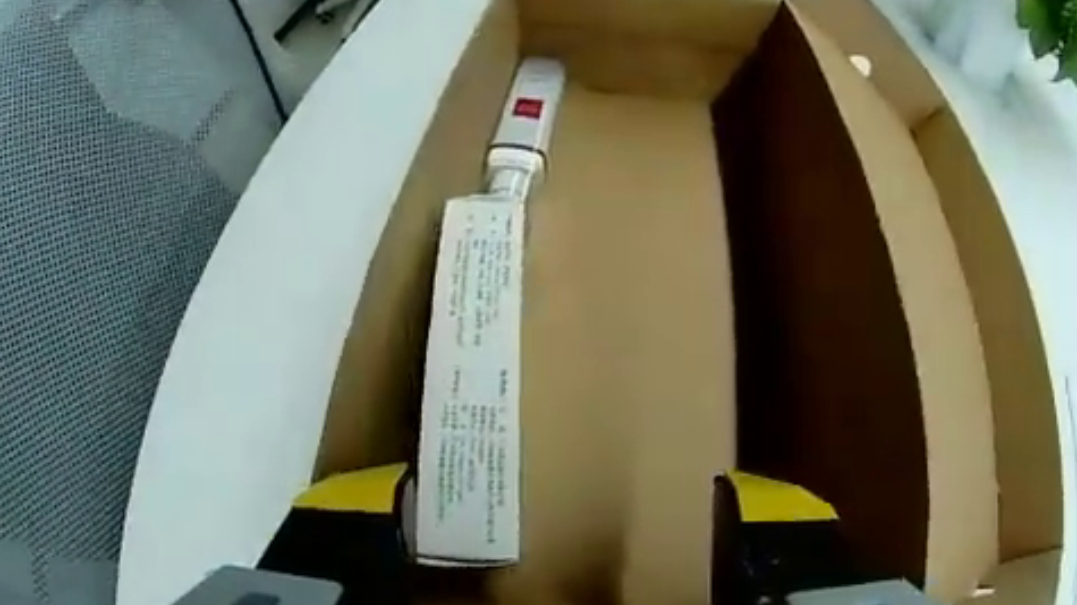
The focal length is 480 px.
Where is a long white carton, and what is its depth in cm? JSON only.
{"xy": [465, 520], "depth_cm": 10.8}
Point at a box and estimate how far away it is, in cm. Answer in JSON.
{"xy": [774, 275], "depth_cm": 20.3}
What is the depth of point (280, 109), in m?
0.29
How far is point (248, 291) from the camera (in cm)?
21.0
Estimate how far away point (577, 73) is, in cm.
28.2
